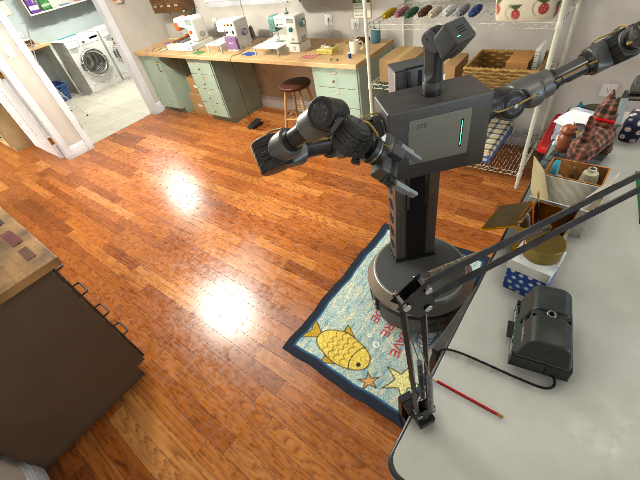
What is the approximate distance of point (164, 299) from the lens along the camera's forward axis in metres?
2.327

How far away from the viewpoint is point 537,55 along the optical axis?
1.944 meters

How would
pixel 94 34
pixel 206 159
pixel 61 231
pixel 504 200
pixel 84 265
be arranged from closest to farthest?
pixel 504 200 → pixel 84 265 → pixel 61 231 → pixel 206 159 → pixel 94 34

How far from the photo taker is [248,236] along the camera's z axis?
265.4cm

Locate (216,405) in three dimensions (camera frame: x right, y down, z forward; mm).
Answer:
(-522, 834, 1741)

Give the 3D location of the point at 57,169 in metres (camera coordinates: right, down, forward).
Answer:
(-3.170, -0.851, 4.171)

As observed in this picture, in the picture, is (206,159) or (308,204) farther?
(206,159)

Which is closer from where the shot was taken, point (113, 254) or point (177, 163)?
point (113, 254)

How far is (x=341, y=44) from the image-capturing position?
10.244ft

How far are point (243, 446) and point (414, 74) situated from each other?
1719 millimetres

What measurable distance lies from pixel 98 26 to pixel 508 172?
7625 mm

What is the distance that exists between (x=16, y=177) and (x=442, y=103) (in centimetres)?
514.0

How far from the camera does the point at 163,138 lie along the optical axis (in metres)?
4.303

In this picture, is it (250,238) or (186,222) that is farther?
(186,222)

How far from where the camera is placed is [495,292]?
1.003m

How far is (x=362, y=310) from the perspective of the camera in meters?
1.992

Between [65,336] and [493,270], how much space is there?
1.754 metres

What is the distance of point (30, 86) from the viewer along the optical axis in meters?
3.808

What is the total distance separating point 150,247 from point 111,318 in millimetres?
663

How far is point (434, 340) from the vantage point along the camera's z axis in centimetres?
178.5

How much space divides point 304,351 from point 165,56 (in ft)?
12.972

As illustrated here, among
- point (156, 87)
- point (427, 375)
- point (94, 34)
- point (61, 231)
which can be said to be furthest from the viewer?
point (94, 34)

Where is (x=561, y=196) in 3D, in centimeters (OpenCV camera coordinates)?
(82.4, -14.9, 117.9)
